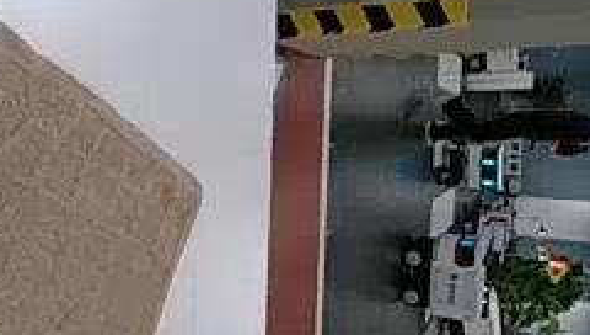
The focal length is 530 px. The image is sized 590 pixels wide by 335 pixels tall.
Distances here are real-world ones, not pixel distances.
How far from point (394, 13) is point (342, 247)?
183.4 centimetres

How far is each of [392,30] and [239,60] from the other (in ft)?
5.621

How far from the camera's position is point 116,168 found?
326mm

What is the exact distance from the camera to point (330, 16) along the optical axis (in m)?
2.117

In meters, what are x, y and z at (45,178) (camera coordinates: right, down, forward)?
(-0.137, 0.006, 0.275)

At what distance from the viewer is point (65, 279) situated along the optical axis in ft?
0.958

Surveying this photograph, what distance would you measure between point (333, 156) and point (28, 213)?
2997 mm

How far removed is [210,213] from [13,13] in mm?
231

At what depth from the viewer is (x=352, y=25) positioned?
2105mm

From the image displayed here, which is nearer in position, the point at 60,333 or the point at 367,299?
the point at 60,333

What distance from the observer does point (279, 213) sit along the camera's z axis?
8.595 ft

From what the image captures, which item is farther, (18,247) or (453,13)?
(453,13)

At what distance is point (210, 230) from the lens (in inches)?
17.34

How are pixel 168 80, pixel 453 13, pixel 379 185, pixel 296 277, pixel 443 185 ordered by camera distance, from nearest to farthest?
pixel 168 80
pixel 453 13
pixel 296 277
pixel 379 185
pixel 443 185

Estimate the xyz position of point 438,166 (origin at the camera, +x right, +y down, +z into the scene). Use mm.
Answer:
(1671, -12, 6697)

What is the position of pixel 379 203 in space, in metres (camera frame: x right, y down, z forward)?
(0.639, 0.280, 4.318)

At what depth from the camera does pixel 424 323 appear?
6389 millimetres

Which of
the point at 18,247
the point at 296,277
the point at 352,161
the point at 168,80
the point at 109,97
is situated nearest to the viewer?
the point at 18,247

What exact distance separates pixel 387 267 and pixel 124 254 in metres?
4.467

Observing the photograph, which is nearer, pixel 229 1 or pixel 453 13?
pixel 229 1

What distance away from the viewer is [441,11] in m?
1.968

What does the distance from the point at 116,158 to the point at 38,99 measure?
2.77 inches

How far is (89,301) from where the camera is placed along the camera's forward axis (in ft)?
1.020
